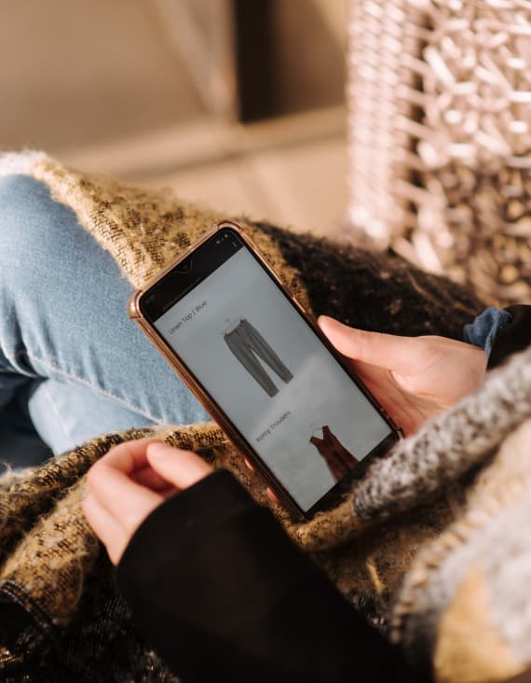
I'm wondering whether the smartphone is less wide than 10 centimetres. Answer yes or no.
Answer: Yes
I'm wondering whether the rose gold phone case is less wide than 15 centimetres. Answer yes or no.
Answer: Yes
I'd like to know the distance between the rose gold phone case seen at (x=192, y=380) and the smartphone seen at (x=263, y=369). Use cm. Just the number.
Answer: 4.1
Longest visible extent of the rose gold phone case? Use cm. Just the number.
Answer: 14.5
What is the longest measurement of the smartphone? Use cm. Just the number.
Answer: 14.6
